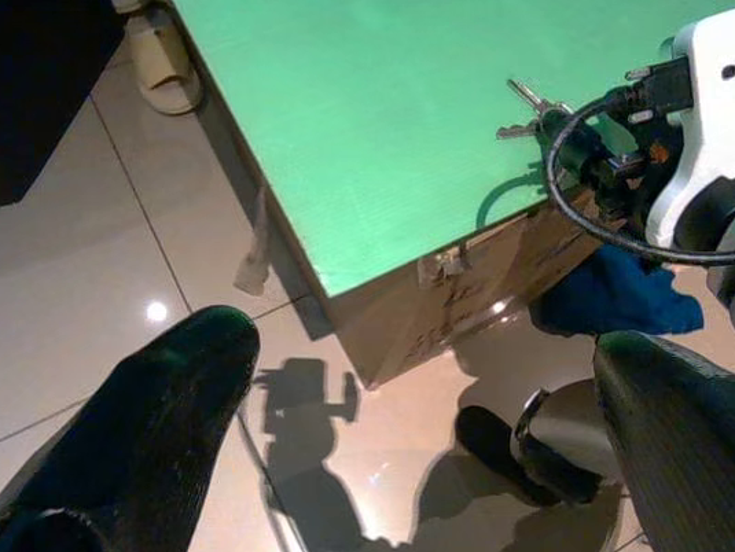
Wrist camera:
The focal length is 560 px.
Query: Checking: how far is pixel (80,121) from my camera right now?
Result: about 88.9 centimetres
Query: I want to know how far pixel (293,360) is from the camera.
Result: about 79.9 centimetres
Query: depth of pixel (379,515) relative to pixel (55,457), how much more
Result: about 68.2 centimetres
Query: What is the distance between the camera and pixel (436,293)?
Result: about 42.7 centimetres
